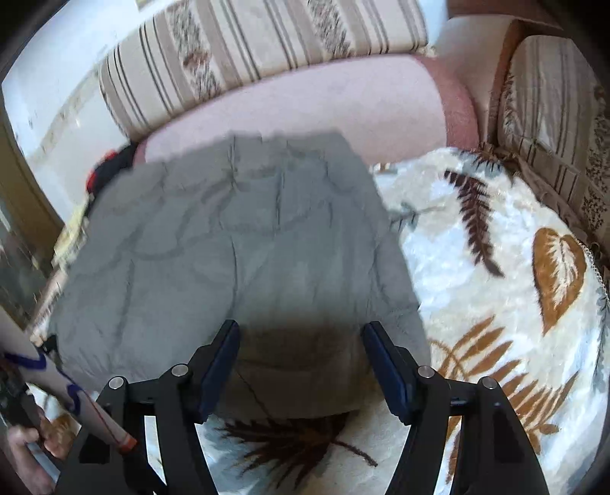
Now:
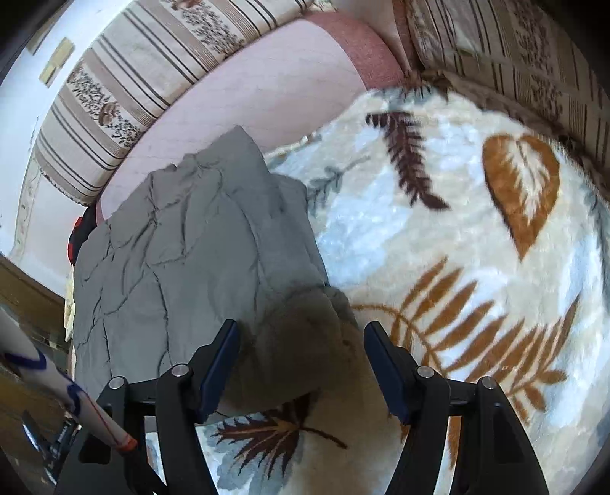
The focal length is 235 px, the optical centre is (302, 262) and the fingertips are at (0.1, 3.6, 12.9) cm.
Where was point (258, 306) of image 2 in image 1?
[372, 307]
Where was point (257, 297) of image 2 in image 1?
[371, 299]
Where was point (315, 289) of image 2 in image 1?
[415, 308]
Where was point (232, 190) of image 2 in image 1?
[346, 188]
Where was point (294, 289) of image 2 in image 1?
[401, 303]
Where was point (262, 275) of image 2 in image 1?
[375, 281]
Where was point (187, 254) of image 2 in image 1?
[278, 230]
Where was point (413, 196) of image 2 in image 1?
[478, 257]
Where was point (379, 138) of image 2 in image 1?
[454, 195]
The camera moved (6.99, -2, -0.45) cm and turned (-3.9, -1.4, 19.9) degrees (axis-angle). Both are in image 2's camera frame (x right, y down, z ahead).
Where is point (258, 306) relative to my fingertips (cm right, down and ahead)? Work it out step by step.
Same point in image 1: (372, 307)
Lens distortion: small
With the camera's turn undone = (372, 307) rotated by (3.9, 1.4, -19.9) degrees = (386, 264)
Parallax in x = 386 - 258 = 128 px
Pixels from centre = 386 - 302 = 84 px
Depth = (focal length · move right - pixels from centre · move ahead) / parallax = (235 · 6.99 - 84 · (-0.45)) / 128 = (1642.65 - (-37.8)) / 128 = 1680.45 / 128 = 13.1 cm
Right of the camera = (x - centre x) · depth / focal length = (258 - 302) · 13.1 / 235 = -2.5 cm
Down from the camera = (y - centre y) · depth / focal length = (306 - 262) · 13.1 / 235 = 2.5 cm
From the fingertips = (right, down, depth) - fingertips = (-2.5, 2.5, 13.1) - (0.1, 3.6, 12.9) = (-2.6, -1.1, 0.2) cm
If I closed now, would that point be between the fingertips? maybe
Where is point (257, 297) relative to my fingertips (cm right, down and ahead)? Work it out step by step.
Same point in image 1: (371, 299)
Lens distortion: small
With the camera's turn undone = (371, 299) rotated by (3.9, 1.4, -19.9) degrees = (383, 257)
Parallax in x = 383 - 257 = 126 px
Pixels from centre = 383 - 302 = 81 px
Depth = (focal length · move right - pixels from centre · move ahead) / parallax = (235 · 6.99 - 81 · (-0.45)) / 126 = (1642.65 - (-36.45)) / 126 = 1679.1 / 126 = 13.3 cm
Right of the camera = (x - centre x) · depth / focal length = (257 - 302) · 13.3 / 235 = -2.5 cm
Down from the camera = (y - centre y) · depth / focal length = (297 - 262) · 13.3 / 235 = 2.0 cm
From the fingertips = (right, down, depth) - fingertips = (-2.5, 2.0, 13.3) - (0.1, 3.6, 12.9) = (-2.6, -1.6, 0.4) cm
If I closed now, would that point be between the fingertips? maybe
